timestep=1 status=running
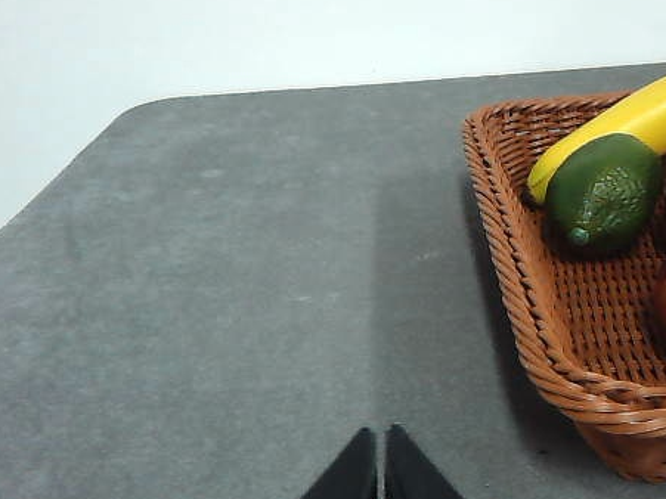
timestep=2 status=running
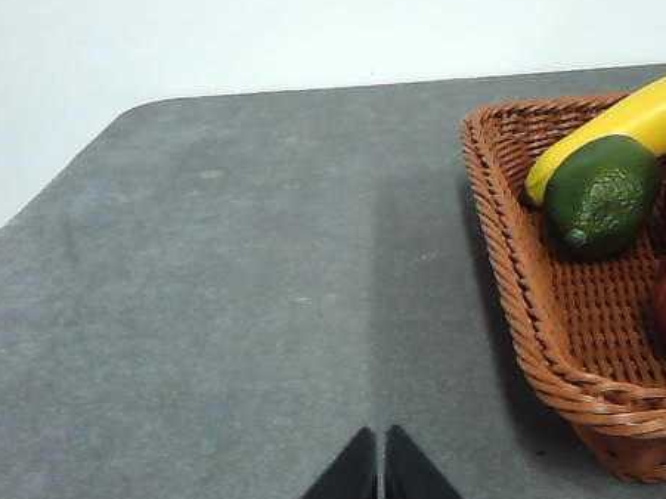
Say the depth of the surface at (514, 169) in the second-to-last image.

~43.4 centimetres

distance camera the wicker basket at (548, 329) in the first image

~23.0 centimetres

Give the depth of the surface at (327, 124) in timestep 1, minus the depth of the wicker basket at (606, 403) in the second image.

42.6 centimetres

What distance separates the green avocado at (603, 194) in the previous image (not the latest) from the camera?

~33.1 centimetres

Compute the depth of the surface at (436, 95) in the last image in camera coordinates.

~67.3 centimetres

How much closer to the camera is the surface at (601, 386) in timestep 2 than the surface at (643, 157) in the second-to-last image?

13.8 centimetres

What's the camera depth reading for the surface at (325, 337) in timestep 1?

~34.1 centimetres

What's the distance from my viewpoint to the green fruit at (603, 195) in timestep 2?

~33.1 centimetres

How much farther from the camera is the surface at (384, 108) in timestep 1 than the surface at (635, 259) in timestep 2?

29.8 centimetres

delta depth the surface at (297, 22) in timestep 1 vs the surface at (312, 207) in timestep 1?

~21.2 centimetres

